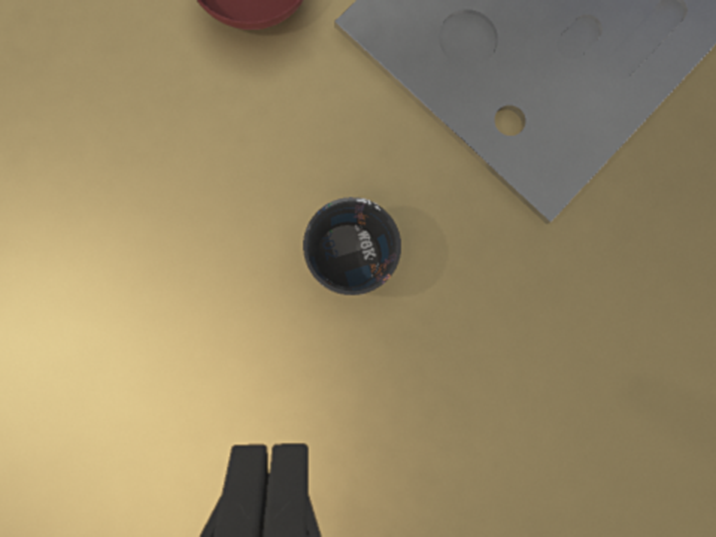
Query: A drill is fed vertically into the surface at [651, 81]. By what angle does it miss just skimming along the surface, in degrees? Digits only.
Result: 90
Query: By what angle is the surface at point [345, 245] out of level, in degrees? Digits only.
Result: 0
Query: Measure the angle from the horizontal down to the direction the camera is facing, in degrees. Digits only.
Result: 83
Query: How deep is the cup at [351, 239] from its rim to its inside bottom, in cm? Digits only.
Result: 5
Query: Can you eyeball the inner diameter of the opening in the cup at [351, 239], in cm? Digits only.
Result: 5
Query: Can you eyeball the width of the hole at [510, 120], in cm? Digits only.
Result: 2
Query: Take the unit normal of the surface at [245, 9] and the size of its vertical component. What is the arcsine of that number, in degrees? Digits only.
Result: 90
